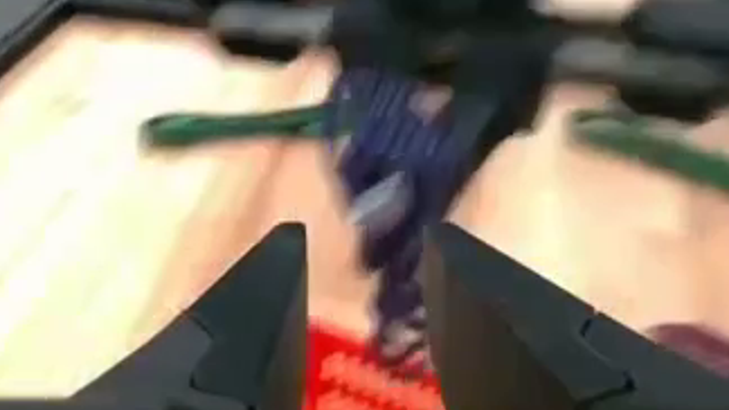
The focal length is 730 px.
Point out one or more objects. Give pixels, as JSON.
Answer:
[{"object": "cable", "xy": [381, 181]}]

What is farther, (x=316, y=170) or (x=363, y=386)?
(x=316, y=170)

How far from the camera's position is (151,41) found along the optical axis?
62.8cm

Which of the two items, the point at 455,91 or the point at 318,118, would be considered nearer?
the point at 455,91

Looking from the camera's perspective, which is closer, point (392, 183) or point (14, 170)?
point (392, 183)

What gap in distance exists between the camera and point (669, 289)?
445 millimetres

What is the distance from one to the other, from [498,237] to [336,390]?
6.57 inches

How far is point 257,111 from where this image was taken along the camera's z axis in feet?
1.82

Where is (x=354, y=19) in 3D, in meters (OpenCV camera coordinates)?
(-0.004, -0.060, 0.231)

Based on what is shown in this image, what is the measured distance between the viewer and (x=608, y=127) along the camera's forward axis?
0.54 meters

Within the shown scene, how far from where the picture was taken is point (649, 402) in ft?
0.20

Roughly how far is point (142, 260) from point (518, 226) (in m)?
0.24

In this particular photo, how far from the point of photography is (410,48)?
224 millimetres

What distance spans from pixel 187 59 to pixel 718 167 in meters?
0.41

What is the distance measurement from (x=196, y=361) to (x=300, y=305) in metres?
0.02

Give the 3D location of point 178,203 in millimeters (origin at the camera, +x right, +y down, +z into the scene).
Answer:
(-123, -1, 476)

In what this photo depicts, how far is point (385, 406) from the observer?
0.34 m

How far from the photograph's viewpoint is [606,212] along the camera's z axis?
0.49m
